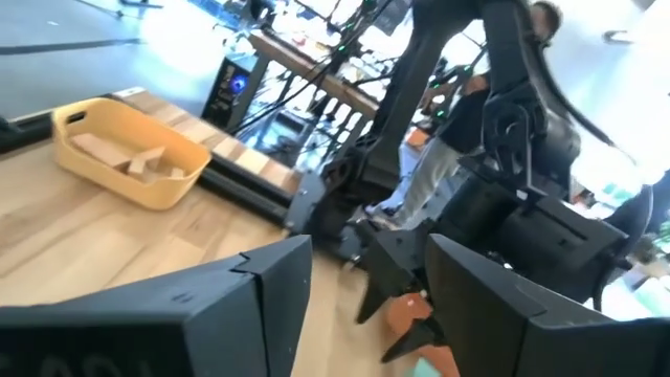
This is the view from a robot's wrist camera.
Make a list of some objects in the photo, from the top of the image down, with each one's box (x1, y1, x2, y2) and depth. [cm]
1. wooden workbench: [248, 30, 378, 119]; 155.3 cm
2. black computer tower: [202, 54, 258, 131]; 226.7 cm
3. wooden workbench: [0, 88, 412, 377]; 31.7 cm
4. yellow plastic basket: [52, 98, 211, 210]; 43.0 cm
5. wooden block: [70, 133, 131, 171]; 38.9 cm
6. wooden block: [134, 147, 165, 170]; 42.0 cm
7. wooden block: [127, 157, 147, 180]; 39.6 cm

